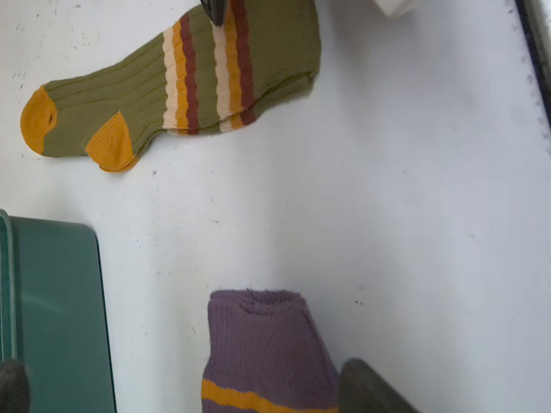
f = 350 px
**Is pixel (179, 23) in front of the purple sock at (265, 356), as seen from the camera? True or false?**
false

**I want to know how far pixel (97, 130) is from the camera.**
That's 29.1 centimeters.

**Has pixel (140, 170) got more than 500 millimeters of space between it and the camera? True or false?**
false

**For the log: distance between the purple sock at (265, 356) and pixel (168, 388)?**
About 10.0 centimeters, straight-line.

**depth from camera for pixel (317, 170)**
Close to 20.4 centimeters.

